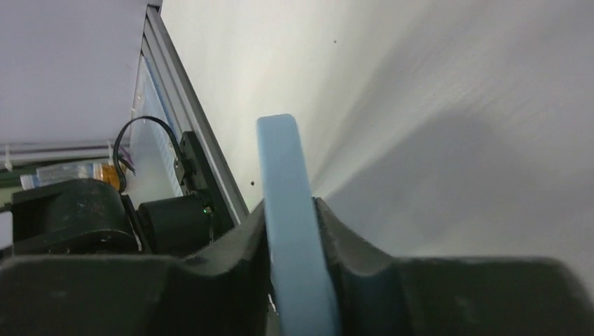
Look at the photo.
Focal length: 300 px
Operator: Which is nearest the camera out of point 568,150 and point 84,48?
Robot: Point 568,150.
Operator: How far off is point 171,168 from whoever took this picture (cm)?
Robot: 40.3 centimetres.
Operator: point 331,140 vs point 567,246, which is further away
Robot: Point 331,140.
Operator: How far from the camera would you say point 510,197 is (cm)?
Robot: 11.0 centimetres.
Operator: Please compute the straight-line distance between point 510,197 and point 454,96. Answer in cm.
Robot: 4.4 centimetres.
Operator: What distance is point 454,96 from the camera at (cm)?
Robot: 12.1 centimetres.
